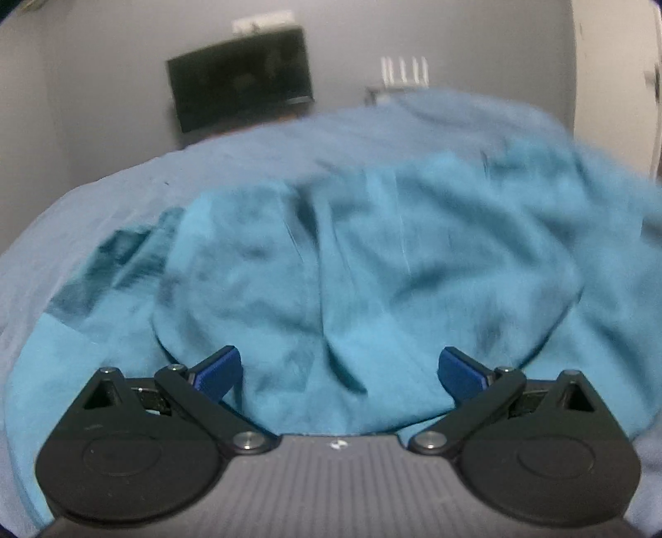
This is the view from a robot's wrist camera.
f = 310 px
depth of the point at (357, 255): 0.23 m
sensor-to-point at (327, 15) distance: 1.27 m
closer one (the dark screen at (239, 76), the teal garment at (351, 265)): the teal garment
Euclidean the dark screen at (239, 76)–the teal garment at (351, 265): 1.62 m
